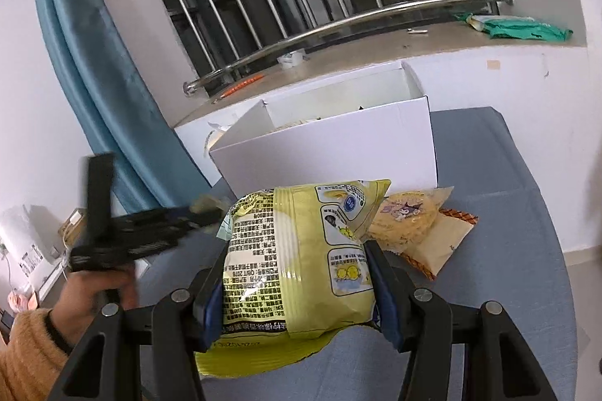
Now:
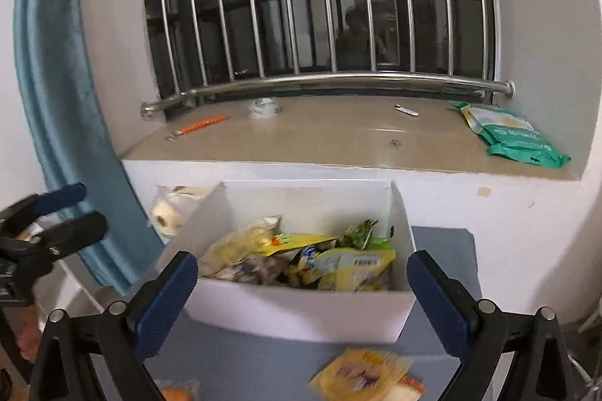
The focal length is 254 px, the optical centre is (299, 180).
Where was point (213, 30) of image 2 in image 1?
[234, 16]
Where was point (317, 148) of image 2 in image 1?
[340, 65]
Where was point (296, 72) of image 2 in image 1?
[315, 27]
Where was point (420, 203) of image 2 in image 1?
[439, 86]
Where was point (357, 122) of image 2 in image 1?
[374, 47]
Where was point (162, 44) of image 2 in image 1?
[191, 35]
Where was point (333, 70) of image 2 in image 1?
[347, 17]
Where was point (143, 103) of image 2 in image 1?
[185, 83]
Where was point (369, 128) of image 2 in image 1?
[384, 47]
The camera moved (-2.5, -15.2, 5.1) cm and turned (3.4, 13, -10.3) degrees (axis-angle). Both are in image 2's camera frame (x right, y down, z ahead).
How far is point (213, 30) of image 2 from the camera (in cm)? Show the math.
In image 1: (234, 16)
Lens distortion: too large to triangulate
Estimated depth ≈ 80.4 cm
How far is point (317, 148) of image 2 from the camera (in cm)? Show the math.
In image 1: (340, 65)
Lens distortion: too large to triangulate
Estimated depth ≈ 49.3 cm
